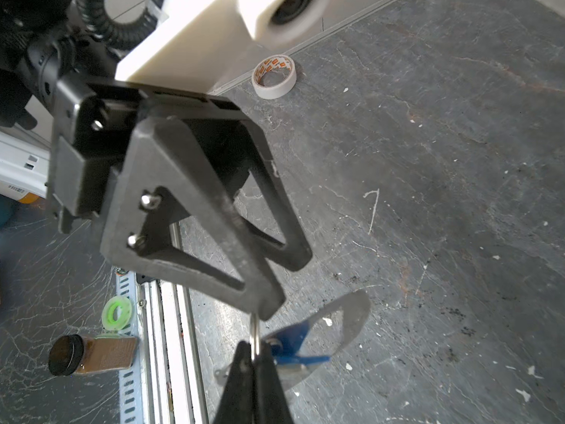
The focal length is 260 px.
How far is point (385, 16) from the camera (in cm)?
52.1
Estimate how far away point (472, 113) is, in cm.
38.9
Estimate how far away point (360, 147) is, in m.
0.424
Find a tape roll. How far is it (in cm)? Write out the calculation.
Location: (279, 61)
Opposite edges: (252, 84), (295, 70)
Span in the image = sqrt((295 - 252)^2 + (84 - 70)^2) = 45 px
True span: about 9.0 cm
Depth = focal length * true span / span in the image = 260 * 9.0 / 45 = 52.0 cm
